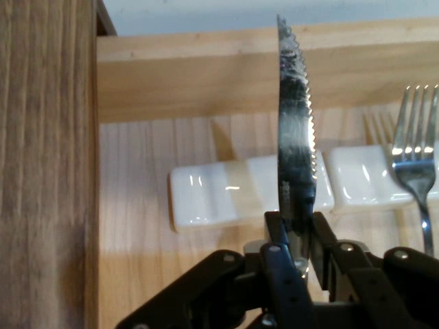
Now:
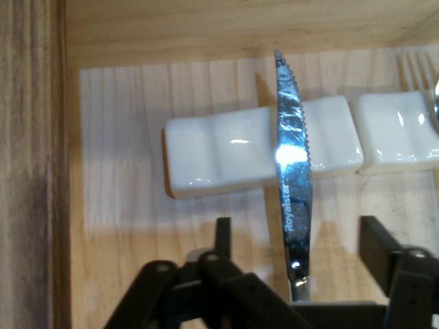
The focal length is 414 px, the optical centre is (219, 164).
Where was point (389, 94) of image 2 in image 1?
[356, 148]
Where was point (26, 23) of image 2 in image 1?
[70, 109]
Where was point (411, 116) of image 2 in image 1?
[374, 167]
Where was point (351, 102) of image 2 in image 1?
[325, 153]
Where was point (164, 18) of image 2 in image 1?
[171, 89]
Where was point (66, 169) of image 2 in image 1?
[97, 218]
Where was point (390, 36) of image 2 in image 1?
[358, 99]
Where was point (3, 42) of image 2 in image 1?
[52, 124]
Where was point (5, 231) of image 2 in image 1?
[54, 266]
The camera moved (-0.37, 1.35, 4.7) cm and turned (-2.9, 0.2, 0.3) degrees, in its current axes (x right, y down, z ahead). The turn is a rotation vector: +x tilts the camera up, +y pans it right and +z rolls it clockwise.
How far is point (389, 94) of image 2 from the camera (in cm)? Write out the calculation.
Match in image 1: (356, 148)
Lens distortion: small
Corrected for the turn = (356, 148) rotated by (2.9, -0.2, -0.3) degrees = (355, 126)
Parallax in x = 355 - 389 = -34 px
Pixels from centre = 355 - 219 = 136 px
Depth = (focal length × move right - pixels from centre × move ahead) / parallax = (414 × (-0.37) - 136 × 4.7) / (-34) = (-153.18 - 639.2) / (-34) = -792.38 / (-34) = 23.3 cm
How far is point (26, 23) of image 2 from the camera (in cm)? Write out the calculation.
Match in image 1: (70, 109)
Lens distortion: small
Corrected for the turn = (70, 109) rotated by (2.9, -0.2, -0.3) degrees = (67, 88)
Parallax in y = 88 - 23 = 65 px
Pixels from centre = 88 - 164 = -76 px
Depth = (focal length × move down - pixels from centre × move ahead) / parallax = (414 × 1.35 - (-76) × 4.7) / 65 = (558.9 - (-357.2)) / 65 = 916.1 / 65 = 14.1 cm
